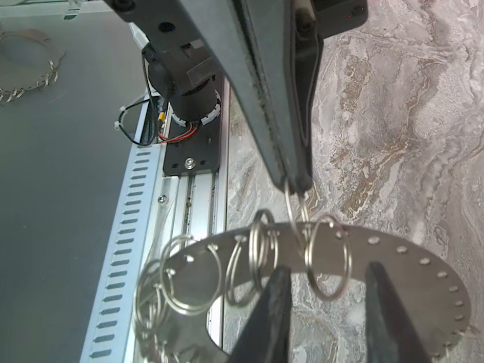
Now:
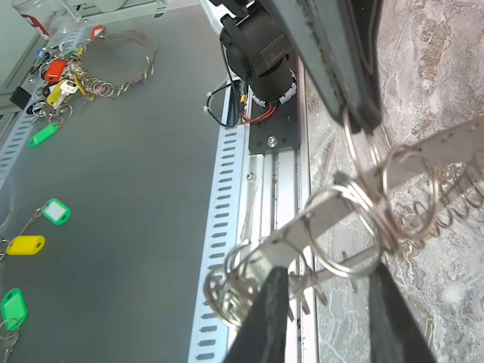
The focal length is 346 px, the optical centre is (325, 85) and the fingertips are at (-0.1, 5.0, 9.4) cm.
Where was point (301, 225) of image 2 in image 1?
[215, 256]
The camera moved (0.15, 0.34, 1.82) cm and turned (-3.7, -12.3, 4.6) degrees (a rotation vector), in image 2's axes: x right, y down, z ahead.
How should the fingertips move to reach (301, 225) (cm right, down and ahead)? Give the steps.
Match in image 1: (215, 256)
Lens distortion: small, but non-square pixels can throw off triangulation
Estimated depth ≈ 9.8 cm
Right of the camera ≈ -0.7 cm
Down from the camera ≈ 3.7 cm
Offset = (right, down, depth) - fingertips = (-0.7, 3.7, 9.8) - (-0.1, 5.0, 9.4) = (-0.6, -1.3, 0.4) cm
Between the fingers? maybe
